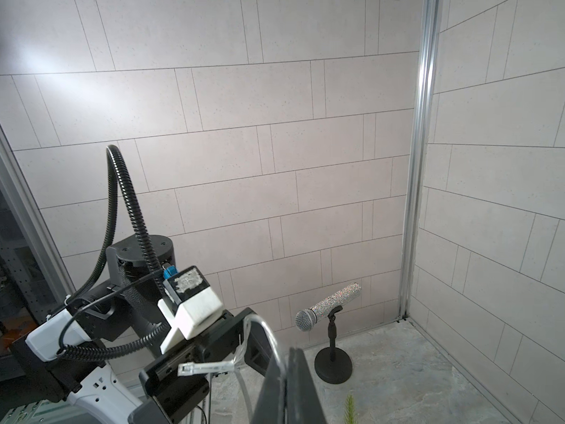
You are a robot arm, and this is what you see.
Point (289, 319) has a depth from the camera of 32.1in.
Point (357, 143) has a depth from the camera of 27.4in.
Point (290, 27) has a depth from the camera of 23.1in.
Point (277, 296) has a depth from the camera of 30.8in.
Point (275, 151) has a depth from the camera of 25.8in.
Point (254, 65) has a depth from the camera of 23.3in.
Point (503, 275) lies at roughly 21.1in from the camera.
